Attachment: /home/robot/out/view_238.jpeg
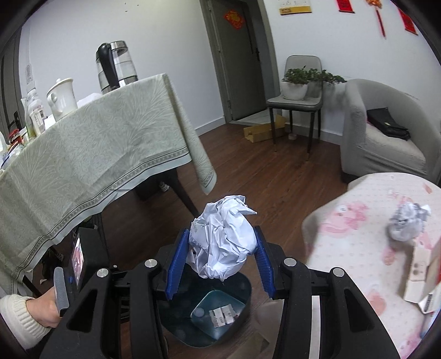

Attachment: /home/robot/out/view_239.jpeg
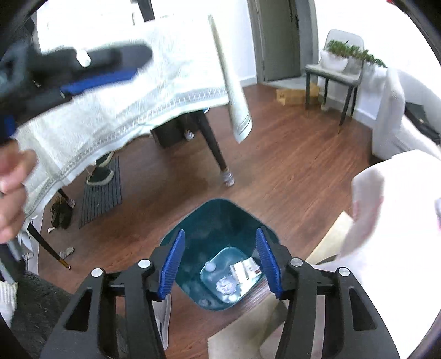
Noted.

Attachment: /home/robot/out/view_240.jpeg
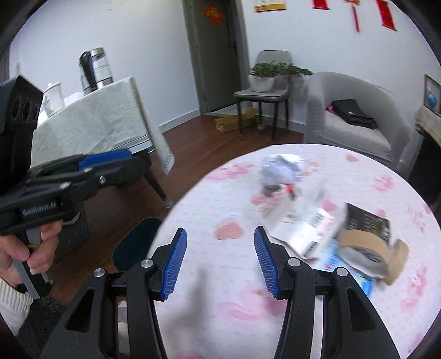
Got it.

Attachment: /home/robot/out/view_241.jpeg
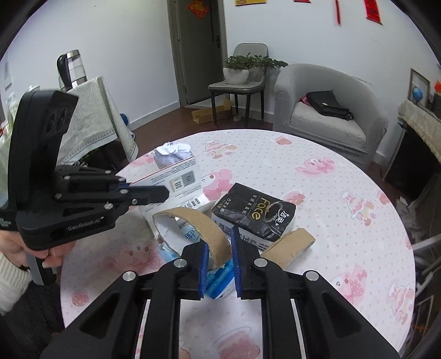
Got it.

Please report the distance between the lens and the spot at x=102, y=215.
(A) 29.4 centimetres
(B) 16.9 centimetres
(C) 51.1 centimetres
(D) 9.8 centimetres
D
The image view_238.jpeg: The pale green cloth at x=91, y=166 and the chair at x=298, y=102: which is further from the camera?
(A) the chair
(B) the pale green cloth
A
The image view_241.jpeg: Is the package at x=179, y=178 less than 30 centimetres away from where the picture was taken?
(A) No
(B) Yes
B
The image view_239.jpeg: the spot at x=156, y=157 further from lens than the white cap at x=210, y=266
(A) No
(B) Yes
B
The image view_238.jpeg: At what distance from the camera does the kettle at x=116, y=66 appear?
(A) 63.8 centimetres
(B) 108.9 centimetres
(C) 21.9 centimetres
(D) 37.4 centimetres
D
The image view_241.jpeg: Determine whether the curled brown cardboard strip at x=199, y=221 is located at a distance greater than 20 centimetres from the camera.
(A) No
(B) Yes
A
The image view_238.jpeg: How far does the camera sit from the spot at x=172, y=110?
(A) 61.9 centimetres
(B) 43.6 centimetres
B
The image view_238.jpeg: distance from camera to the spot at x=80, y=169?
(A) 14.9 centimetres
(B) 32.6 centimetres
B
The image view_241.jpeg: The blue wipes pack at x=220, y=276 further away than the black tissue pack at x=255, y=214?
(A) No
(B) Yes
A
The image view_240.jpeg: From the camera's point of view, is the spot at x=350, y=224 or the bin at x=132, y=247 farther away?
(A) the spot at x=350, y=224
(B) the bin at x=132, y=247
B
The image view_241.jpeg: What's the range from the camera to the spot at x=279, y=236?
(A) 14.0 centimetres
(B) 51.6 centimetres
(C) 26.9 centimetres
A
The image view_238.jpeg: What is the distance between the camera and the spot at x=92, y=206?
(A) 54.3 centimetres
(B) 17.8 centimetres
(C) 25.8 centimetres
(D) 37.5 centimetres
D
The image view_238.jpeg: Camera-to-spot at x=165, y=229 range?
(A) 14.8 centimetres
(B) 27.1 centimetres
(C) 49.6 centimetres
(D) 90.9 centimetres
D
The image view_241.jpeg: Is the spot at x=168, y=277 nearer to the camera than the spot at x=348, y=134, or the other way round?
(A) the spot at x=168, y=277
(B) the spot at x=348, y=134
A
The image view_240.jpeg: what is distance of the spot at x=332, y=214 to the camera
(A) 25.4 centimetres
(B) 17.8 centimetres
B
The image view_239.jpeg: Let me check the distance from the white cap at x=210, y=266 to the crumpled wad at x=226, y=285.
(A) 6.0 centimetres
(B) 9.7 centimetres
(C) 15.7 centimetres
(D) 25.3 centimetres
B
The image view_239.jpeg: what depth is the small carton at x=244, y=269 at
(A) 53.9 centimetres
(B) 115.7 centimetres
A
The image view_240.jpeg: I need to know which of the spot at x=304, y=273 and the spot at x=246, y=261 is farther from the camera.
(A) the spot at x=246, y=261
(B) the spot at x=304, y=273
A
